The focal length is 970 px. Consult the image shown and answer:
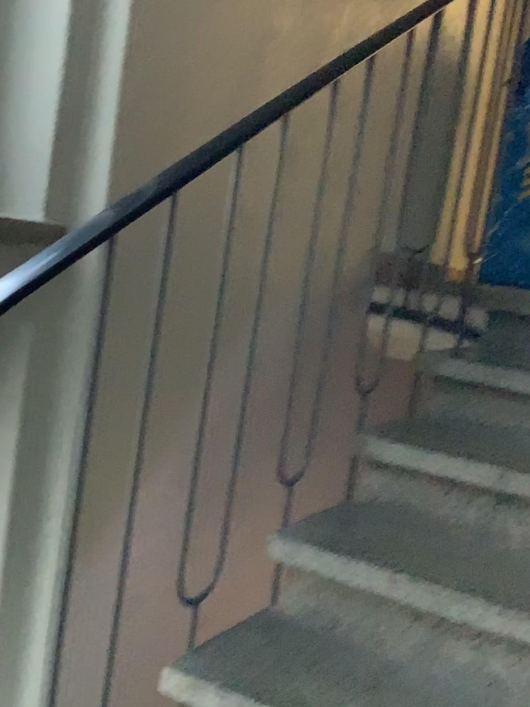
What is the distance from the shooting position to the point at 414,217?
3786 mm

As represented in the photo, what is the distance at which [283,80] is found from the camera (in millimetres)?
2391

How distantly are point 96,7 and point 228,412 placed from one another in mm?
1094

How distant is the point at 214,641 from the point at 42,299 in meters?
0.68

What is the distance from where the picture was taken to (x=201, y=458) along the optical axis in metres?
2.33

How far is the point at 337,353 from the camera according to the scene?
124 inches

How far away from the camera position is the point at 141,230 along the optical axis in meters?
1.89

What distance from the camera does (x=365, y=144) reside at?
9.38 feet

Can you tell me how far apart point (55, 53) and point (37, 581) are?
89 cm

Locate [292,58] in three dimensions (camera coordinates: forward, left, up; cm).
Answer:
(240, -7, 73)

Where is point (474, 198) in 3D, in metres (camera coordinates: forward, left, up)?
(2.71, -0.57, 0.42)

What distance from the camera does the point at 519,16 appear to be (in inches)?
117

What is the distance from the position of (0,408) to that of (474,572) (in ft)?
3.02

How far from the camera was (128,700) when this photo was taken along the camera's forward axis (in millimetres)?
2188

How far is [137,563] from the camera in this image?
211 cm

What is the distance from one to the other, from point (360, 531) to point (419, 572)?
0.22 m

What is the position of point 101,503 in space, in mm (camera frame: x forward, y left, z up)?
(1919, 327, -300)

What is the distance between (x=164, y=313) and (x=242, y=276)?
317mm
